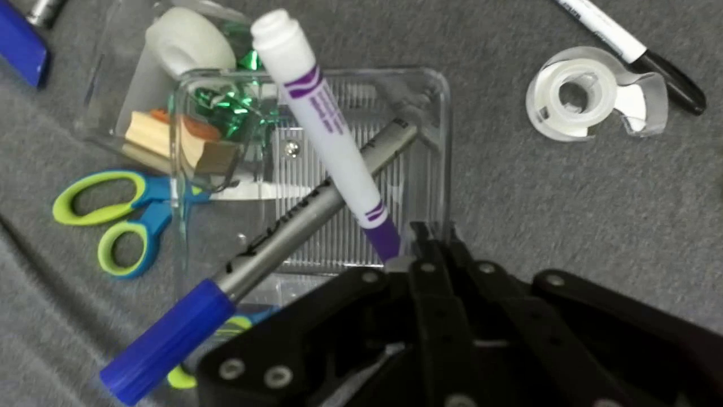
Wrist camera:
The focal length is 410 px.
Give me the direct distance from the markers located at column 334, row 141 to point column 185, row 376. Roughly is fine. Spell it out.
Ten inches.

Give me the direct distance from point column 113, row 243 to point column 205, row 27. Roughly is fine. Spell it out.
Seven inches.

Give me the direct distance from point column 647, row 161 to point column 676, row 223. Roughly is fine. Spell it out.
Two inches.

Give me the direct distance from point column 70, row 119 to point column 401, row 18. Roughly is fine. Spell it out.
Ten inches.

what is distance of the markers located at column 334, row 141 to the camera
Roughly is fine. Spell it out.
Five inches.

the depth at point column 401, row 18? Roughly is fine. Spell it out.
Twelve inches.

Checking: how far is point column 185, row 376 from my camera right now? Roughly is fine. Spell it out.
Twelve inches.

